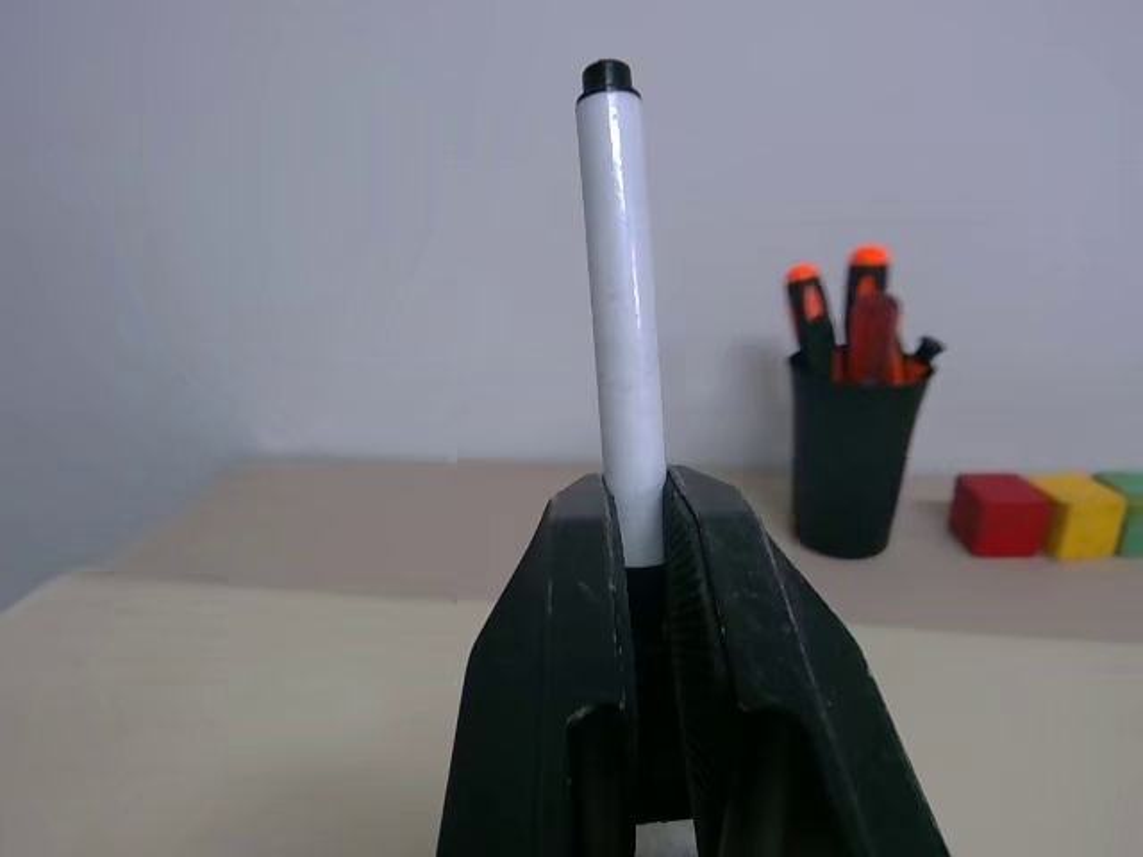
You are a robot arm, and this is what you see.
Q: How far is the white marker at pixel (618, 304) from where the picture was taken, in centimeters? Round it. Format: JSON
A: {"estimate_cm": 9}
